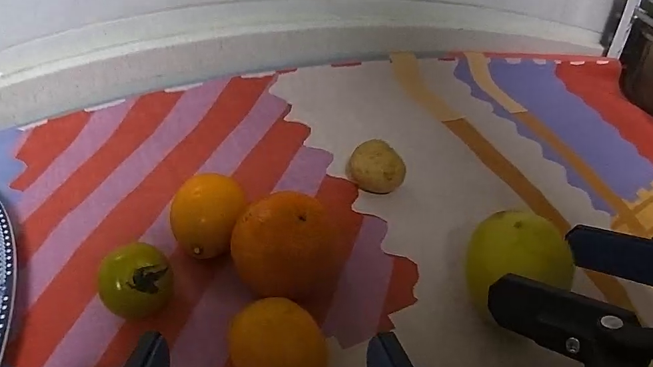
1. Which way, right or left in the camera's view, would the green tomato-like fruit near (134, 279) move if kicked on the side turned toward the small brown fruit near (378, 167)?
Left
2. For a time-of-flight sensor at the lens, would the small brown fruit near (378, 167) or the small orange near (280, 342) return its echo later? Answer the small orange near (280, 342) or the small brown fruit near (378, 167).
The small brown fruit
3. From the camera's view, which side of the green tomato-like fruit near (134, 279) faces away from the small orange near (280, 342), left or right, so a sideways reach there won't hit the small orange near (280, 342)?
Left
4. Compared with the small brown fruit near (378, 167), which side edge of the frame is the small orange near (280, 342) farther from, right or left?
Right
